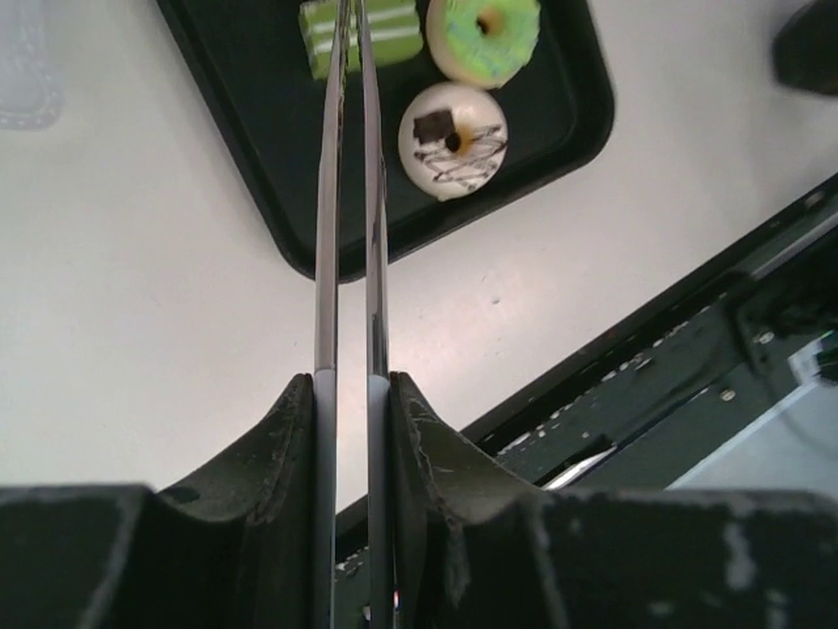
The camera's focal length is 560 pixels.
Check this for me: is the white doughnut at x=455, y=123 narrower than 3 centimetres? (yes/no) No
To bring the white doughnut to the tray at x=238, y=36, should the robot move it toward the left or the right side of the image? Left
